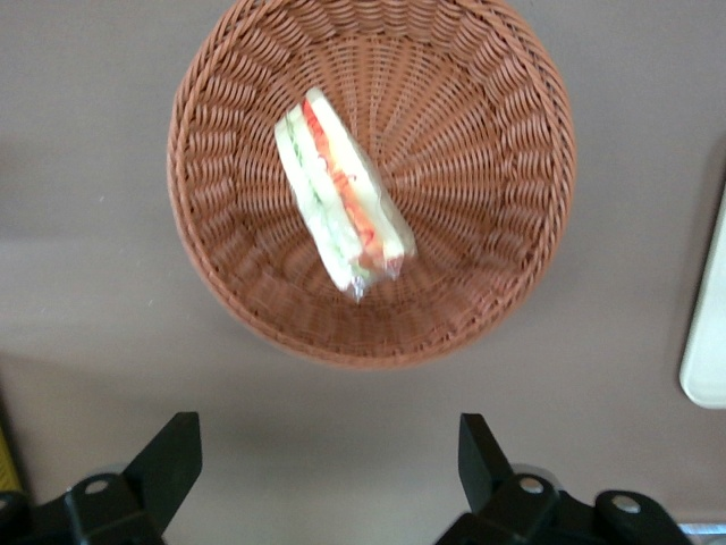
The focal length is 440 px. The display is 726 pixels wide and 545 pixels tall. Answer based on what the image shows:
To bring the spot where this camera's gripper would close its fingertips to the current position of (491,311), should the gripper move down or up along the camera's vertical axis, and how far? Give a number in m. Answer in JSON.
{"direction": "up", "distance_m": 0.027}

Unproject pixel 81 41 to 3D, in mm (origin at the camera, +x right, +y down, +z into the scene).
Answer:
(-218, -181, 335)

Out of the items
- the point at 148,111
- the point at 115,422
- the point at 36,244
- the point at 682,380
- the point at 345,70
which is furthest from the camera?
the point at 115,422

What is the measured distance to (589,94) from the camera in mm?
342

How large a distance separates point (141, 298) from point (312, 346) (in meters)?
0.175

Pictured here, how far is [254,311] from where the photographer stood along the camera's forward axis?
1.149 ft

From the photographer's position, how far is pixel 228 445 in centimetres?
45.6

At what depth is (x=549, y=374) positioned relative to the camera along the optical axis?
424mm

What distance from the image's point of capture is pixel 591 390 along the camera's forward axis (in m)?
0.429

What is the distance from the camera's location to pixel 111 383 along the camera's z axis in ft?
1.424

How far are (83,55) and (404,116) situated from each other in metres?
0.253

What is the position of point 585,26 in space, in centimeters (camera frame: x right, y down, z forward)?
(16.5, -18.8, 32.7)

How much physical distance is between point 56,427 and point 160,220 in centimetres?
25.9

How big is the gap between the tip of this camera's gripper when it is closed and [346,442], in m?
0.312

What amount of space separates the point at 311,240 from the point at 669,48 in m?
0.311

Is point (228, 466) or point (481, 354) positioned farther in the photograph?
point (228, 466)

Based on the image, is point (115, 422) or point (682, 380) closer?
point (682, 380)

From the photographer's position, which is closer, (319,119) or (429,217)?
(319,119)

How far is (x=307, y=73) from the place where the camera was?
328 mm

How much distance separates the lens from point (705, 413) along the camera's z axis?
0.436 meters

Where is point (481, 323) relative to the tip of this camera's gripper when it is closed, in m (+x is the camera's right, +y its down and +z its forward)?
(0.103, -0.018, 0.181)

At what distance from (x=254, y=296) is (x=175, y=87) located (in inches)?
6.94

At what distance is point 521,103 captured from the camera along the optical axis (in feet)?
1.018

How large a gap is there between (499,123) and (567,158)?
0.061 m

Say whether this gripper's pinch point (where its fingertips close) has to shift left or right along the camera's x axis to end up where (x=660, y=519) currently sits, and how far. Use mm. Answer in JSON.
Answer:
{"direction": "right", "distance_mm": 73}

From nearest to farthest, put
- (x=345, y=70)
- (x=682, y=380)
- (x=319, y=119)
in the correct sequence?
1. (x=319, y=119)
2. (x=345, y=70)
3. (x=682, y=380)

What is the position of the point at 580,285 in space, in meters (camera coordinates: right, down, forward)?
(0.192, 0.006, 0.394)
